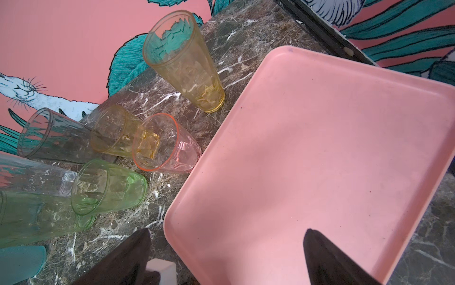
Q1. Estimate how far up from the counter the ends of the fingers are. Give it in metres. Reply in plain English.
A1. The tips are 0.164 m up.

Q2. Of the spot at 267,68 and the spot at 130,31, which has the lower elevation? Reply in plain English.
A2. It's the spot at 267,68.

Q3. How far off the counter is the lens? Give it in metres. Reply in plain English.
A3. The camera is at 0.262 m.

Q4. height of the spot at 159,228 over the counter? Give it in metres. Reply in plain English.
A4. Its height is 0.000 m.

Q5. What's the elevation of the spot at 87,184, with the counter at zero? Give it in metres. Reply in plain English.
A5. Its height is 0.074 m.

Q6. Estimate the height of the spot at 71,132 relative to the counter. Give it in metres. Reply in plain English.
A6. It's 0.107 m up.

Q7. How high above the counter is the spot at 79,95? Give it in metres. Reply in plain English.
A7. Its height is 0.041 m.

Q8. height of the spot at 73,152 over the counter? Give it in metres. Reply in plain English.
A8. Its height is 0.091 m.

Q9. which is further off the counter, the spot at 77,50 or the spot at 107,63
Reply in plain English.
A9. The spot at 77,50 is higher.

